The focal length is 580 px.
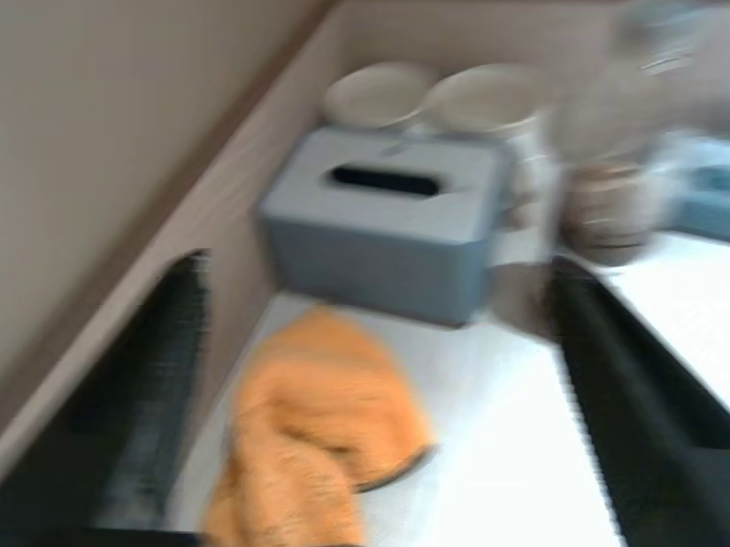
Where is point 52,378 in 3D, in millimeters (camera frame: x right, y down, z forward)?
(-150, 51, 264)

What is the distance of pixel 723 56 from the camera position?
17.47 inches

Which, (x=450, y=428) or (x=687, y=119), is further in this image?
(x=687, y=119)

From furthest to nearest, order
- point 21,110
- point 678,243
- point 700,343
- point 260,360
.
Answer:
point 678,243 > point 700,343 > point 260,360 > point 21,110

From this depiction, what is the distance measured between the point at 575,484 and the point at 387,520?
117mm

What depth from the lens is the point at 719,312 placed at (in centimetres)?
42.9

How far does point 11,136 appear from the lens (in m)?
0.235

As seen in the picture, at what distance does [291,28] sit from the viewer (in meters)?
0.451

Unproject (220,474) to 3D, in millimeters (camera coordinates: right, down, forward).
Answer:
(-94, 130, 362)

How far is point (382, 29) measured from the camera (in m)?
0.509

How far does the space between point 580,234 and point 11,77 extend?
30.2 cm

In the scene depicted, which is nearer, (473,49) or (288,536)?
(288,536)

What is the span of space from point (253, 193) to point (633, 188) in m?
0.245

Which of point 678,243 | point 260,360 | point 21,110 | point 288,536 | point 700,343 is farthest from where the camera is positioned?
point 678,243

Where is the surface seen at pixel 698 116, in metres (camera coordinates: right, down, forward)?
(0.268, -0.127, 0.483)

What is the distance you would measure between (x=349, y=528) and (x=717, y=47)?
42.7cm

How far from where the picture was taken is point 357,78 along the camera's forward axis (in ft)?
1.709

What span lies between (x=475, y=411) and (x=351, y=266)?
134mm

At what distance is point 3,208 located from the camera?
23.7 centimetres

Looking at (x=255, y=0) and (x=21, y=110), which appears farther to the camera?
(x=255, y=0)

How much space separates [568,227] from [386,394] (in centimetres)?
15.1

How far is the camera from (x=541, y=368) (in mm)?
410

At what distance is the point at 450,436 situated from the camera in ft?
1.253
